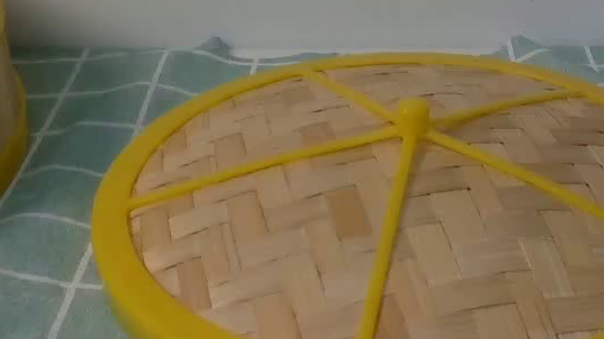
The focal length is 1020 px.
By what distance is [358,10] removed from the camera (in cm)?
56.0

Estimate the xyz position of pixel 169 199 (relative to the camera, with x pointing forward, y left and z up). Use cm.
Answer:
(41.4, 5.3, -1.2)

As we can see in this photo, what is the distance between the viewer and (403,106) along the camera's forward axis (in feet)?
1.334

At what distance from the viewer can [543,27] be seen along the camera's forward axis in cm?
55.8

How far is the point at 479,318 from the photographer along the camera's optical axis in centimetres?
33.6

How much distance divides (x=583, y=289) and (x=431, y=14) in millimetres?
247

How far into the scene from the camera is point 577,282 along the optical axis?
1.147 ft

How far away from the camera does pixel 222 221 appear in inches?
15.42

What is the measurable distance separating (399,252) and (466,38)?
0.774ft

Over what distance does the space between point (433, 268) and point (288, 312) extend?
0.053 meters

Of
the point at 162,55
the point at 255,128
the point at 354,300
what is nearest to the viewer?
the point at 354,300

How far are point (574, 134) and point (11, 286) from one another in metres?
0.236

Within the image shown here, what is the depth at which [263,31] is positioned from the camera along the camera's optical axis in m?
0.571

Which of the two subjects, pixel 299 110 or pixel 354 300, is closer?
pixel 354 300

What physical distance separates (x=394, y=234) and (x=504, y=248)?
40 millimetres

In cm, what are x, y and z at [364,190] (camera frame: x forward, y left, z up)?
(38.7, -2.4, -0.8)

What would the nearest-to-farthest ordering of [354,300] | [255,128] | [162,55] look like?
[354,300] < [255,128] < [162,55]

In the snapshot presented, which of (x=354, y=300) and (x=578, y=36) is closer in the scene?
(x=354, y=300)

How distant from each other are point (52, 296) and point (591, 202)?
8.19 inches

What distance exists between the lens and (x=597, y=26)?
1.820 ft

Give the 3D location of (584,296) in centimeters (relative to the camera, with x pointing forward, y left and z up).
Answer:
(34.4, -9.7, -4.4)

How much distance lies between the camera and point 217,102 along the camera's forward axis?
1.600 feet

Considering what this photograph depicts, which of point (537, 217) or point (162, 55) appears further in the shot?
point (162, 55)
